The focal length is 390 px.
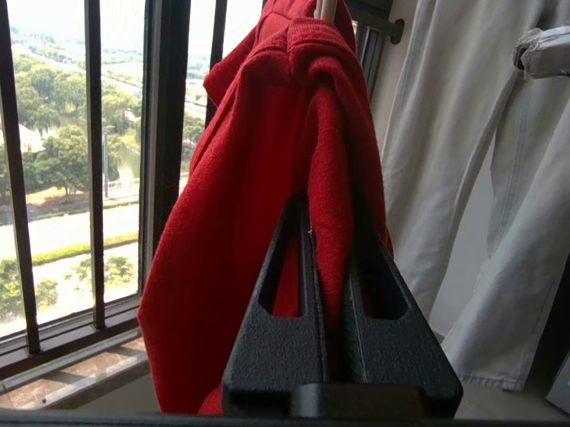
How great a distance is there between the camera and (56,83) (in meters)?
0.653

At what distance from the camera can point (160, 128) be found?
0.802 metres

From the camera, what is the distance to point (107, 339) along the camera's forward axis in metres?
0.859

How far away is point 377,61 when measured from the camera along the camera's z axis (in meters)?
1.252

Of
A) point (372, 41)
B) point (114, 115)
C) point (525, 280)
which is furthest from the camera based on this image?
point (372, 41)

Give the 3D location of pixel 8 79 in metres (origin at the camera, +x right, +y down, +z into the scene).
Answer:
(-0.422, -0.204, 0.590)

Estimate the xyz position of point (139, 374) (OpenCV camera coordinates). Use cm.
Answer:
(-32.6, 36.1, 85.8)

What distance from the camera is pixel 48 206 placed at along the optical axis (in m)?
0.717

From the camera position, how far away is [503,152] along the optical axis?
67.9 centimetres

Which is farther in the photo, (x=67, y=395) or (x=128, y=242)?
(x=128, y=242)

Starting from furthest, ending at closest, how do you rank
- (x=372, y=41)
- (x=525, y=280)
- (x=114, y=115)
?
(x=372, y=41), (x=114, y=115), (x=525, y=280)

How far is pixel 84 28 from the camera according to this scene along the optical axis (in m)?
0.648

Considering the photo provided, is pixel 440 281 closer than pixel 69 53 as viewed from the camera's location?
No

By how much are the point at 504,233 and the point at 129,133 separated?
0.758 meters

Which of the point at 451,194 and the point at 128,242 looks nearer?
the point at 451,194

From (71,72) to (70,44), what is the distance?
46mm

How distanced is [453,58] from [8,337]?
3.274 ft

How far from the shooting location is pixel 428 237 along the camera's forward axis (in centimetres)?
77.3

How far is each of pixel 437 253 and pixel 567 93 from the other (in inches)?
13.48

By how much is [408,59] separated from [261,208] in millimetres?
715

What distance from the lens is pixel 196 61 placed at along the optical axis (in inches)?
32.94

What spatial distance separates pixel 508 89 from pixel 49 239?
865mm

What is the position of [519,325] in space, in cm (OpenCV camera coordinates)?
(41.6, 19.8, 67.3)
